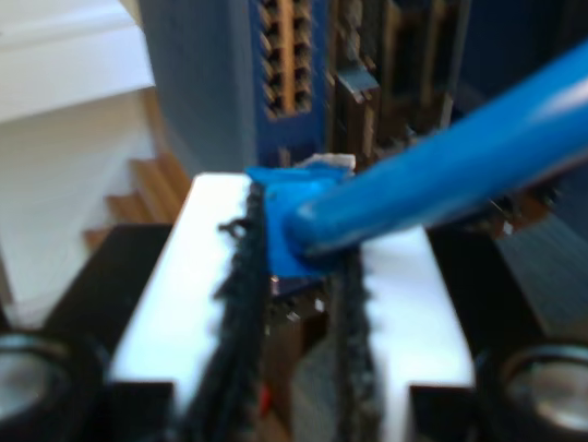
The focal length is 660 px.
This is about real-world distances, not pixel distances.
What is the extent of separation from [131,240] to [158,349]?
25 millimetres

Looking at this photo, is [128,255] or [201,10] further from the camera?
[201,10]

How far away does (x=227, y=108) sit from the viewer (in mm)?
423

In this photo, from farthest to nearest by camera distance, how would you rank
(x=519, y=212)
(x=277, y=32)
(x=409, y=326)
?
(x=519, y=212) > (x=277, y=32) > (x=409, y=326)

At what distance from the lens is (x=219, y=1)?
1.213 feet

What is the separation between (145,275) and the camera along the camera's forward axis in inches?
3.28

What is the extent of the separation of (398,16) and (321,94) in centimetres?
6.2

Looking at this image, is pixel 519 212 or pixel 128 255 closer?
pixel 128 255

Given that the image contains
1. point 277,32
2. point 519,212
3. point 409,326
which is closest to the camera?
point 409,326

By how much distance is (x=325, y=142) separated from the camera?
1.368 ft

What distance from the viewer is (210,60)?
1.383 feet

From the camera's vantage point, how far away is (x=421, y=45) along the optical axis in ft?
1.299

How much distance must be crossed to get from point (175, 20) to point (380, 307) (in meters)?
0.426

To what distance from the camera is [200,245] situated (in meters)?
0.088

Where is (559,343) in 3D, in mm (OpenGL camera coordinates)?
(25, -12, -63)

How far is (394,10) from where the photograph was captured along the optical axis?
0.372 meters

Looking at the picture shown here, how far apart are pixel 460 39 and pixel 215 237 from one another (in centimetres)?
35.7

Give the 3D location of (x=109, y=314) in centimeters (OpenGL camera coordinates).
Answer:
(-2.1, -1.1, -7.7)

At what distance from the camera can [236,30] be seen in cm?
36.3

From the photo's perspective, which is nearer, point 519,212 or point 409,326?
point 409,326

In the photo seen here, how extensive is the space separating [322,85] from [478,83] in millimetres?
329

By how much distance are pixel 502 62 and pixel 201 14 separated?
1.088 ft

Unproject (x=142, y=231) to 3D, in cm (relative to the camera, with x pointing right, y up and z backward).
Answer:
(-2.1, -0.1, -9.4)
